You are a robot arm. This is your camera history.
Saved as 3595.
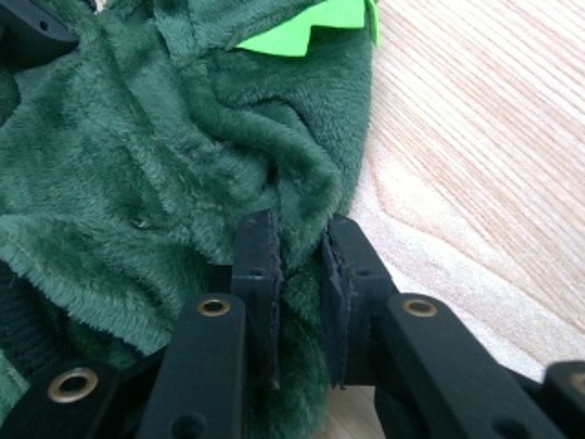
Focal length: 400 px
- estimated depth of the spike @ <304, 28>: 4 in
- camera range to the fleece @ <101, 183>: 3 in
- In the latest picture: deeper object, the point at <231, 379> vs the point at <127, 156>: The point at <127, 156>
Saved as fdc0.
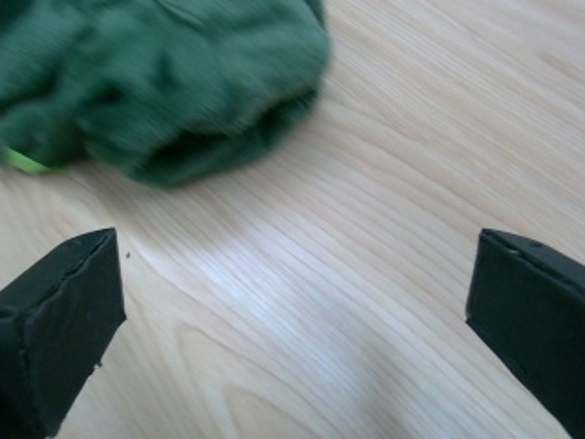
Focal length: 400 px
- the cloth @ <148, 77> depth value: 5 in
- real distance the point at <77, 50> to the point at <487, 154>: 7 in
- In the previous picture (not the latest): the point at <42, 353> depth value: 3 in
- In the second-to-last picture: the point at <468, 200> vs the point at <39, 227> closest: The point at <39, 227>
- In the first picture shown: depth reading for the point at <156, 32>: 5 in
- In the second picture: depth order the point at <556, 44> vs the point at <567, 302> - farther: The point at <556, 44>
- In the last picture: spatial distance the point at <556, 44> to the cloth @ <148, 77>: 8 in
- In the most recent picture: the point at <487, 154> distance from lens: 7 in
